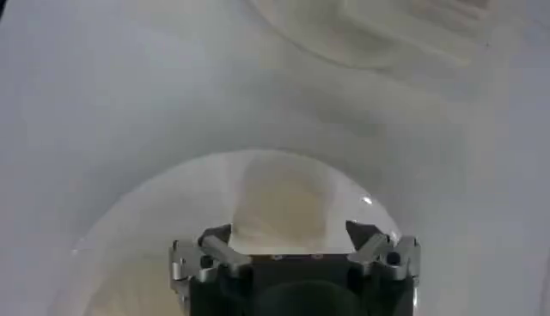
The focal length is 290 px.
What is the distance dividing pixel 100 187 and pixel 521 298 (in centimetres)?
45.2

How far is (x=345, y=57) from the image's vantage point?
27.1 cm

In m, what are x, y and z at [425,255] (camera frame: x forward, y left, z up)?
(0.296, -0.154, -0.096)

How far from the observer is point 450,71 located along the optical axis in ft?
1.001

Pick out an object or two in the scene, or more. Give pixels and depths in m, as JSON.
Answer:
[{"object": "bun", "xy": [279, 200], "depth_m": 0.248}]

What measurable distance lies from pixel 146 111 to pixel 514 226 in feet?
1.332

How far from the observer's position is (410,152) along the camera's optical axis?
11.53 inches

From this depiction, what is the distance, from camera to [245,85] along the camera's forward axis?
0.255 metres

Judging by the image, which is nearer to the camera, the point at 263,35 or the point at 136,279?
the point at 136,279

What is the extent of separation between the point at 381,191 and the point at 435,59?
0.501 ft

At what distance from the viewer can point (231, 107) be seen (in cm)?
25.2

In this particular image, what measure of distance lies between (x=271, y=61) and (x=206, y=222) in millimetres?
154

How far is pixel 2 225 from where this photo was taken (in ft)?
0.688

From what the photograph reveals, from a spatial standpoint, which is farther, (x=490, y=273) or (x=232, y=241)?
(x=490, y=273)

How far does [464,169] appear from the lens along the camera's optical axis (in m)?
0.308

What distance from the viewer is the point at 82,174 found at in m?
0.223

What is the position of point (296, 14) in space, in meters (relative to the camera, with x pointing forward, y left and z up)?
(0.253, -0.016, 0.133)
